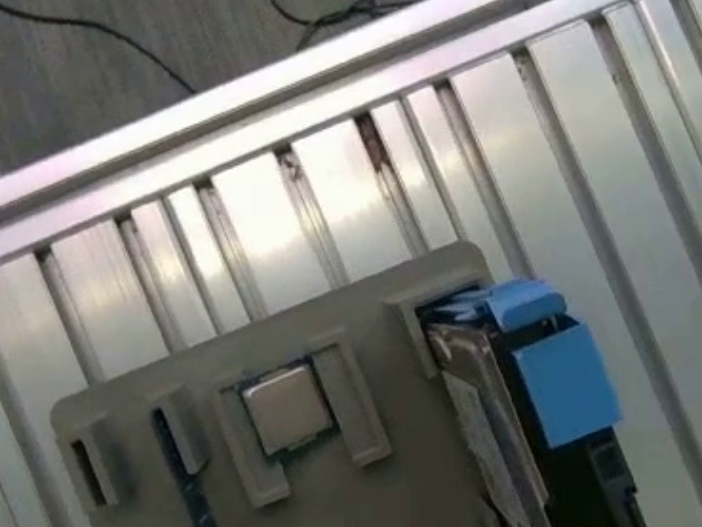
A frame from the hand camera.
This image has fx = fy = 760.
more distant: the point at (x=531, y=507) or the point at (x=242, y=168): point at (x=242, y=168)
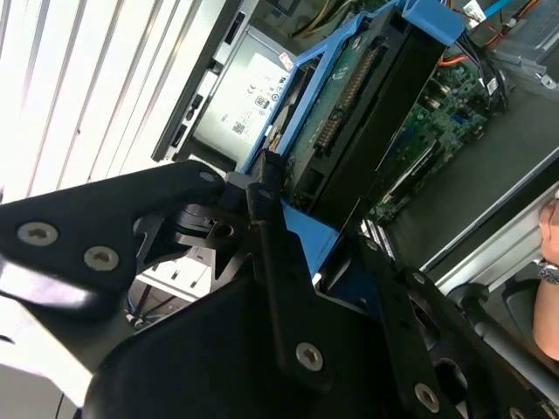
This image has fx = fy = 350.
more distant: the point at (x=497, y=154) or the point at (x=231, y=327): point at (x=497, y=154)
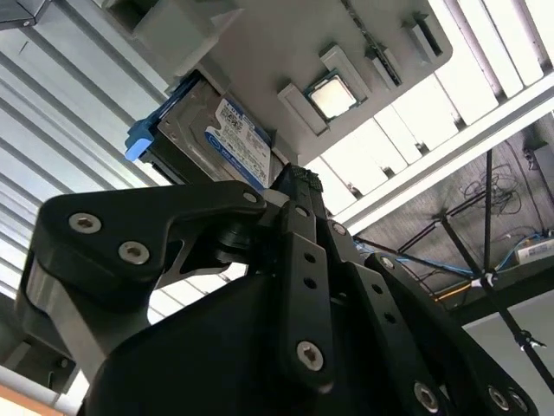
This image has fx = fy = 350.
more distant: the point at (x=312, y=253) or the point at (x=324, y=341): point at (x=312, y=253)
